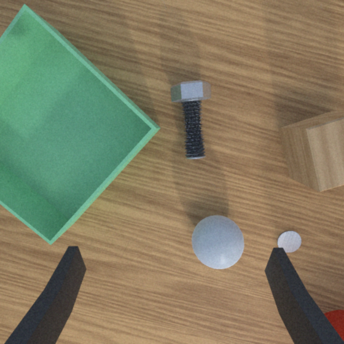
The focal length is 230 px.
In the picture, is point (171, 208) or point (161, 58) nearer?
point (161, 58)

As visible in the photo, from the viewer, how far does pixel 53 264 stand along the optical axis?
0.692 ft

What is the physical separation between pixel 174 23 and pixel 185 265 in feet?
0.644

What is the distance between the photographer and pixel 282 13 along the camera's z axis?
168 mm

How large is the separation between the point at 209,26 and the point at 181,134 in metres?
0.081

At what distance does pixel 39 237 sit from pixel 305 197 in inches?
9.09

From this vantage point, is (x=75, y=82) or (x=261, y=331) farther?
(x=261, y=331)

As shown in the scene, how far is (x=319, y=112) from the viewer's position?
0.592 feet

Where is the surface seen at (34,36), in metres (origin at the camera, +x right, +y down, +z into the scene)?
(-0.093, -0.092, 0.158)

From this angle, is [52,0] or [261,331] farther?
[261,331]

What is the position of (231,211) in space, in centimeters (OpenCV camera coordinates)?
(5.0, 3.3, 19.7)

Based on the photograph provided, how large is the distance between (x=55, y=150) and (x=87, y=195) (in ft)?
0.145

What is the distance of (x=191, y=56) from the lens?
175mm

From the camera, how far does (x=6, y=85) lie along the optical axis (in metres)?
0.171

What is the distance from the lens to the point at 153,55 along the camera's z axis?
0.575 ft

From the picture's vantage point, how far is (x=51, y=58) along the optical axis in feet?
0.572

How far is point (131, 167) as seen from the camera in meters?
0.192
